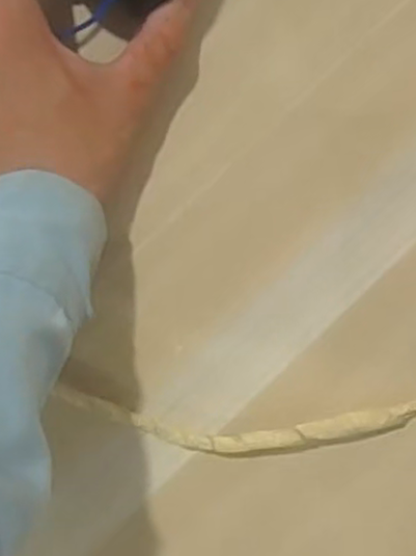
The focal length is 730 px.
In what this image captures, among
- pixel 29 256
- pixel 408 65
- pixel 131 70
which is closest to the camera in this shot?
pixel 29 256

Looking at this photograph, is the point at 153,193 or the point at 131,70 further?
the point at 153,193

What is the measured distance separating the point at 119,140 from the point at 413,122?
0.504ft

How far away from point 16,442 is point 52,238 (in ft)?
0.282

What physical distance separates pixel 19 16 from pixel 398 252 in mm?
216

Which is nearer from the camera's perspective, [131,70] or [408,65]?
[131,70]

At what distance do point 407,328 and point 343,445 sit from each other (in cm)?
7.0

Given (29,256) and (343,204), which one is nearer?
(29,256)

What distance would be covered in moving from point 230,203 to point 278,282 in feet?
0.157

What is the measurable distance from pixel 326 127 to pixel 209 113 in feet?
0.199

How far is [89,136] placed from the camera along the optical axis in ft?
1.060

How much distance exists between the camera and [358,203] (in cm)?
37.3

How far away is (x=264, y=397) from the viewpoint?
378 millimetres

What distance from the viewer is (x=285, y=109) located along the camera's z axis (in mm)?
367

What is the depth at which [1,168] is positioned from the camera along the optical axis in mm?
321

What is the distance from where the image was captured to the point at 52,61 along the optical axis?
31.5cm

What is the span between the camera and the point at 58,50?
31.7cm

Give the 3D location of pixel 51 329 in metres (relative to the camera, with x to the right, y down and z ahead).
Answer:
(-0.061, 0.020, 0.289)

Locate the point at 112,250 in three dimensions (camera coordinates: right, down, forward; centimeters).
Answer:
(-4.8, -1.4, 36.8)

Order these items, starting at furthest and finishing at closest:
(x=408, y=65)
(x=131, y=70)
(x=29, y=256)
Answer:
(x=408, y=65) → (x=131, y=70) → (x=29, y=256)

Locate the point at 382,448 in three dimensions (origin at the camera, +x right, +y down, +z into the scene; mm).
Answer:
(92, 89, 385)

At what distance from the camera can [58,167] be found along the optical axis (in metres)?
0.321

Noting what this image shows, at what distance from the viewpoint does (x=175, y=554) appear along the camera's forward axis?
0.386 meters
